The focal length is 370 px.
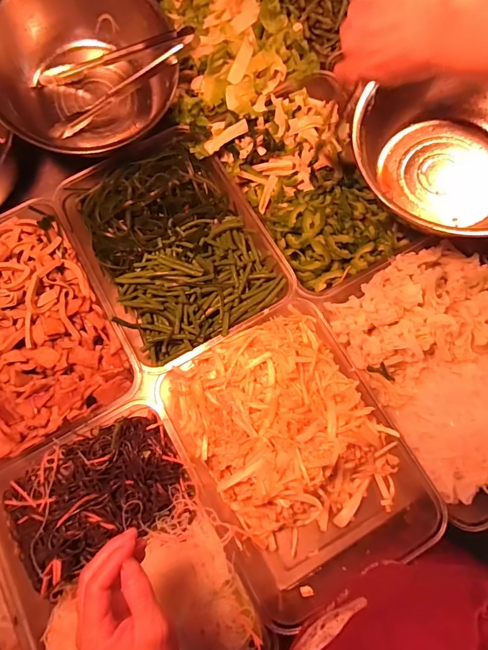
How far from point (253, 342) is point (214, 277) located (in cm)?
11.6

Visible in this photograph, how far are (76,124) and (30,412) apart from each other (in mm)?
450

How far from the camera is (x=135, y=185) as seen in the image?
587 mm

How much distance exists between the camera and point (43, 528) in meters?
0.440

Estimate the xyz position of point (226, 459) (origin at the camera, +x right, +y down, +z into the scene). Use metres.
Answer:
(-0.022, 0.174, 0.485)

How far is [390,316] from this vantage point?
496 millimetres

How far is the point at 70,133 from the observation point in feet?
2.040

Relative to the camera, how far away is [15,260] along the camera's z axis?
1.796 feet

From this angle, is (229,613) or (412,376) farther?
(412,376)

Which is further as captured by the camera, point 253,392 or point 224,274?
point 224,274

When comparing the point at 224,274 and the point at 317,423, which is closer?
the point at 317,423

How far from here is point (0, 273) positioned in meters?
0.540

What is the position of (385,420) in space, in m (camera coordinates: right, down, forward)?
(0.186, 0.125, 0.492)

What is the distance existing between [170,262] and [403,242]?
351mm

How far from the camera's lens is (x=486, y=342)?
492 mm

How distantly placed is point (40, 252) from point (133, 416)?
0.919ft

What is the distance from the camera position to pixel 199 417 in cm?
50.2

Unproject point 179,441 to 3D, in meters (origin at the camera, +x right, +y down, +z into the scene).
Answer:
(-0.084, 0.152, 0.489)

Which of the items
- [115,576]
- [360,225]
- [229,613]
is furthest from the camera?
[360,225]

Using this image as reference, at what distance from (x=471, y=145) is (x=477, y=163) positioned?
0.102ft

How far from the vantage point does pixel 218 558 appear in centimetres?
45.4

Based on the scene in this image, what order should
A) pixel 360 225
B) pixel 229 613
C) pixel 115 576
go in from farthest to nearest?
pixel 360 225, pixel 229 613, pixel 115 576

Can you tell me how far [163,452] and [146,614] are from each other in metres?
0.215
